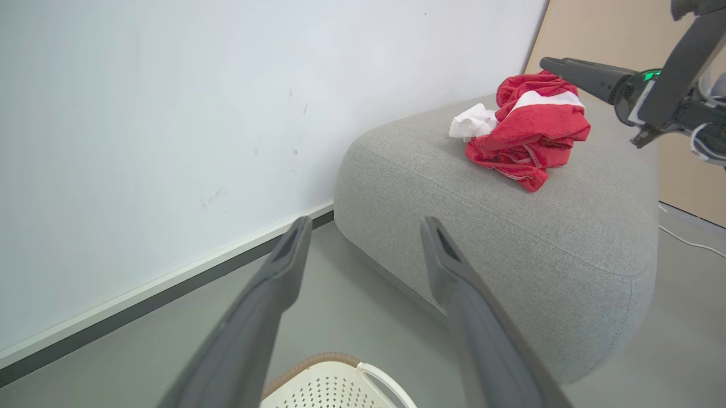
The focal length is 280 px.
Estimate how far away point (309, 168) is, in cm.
69.4
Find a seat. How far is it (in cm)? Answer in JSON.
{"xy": [510, 237], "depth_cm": 39.4}
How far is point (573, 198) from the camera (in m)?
0.407
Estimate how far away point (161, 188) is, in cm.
47.2
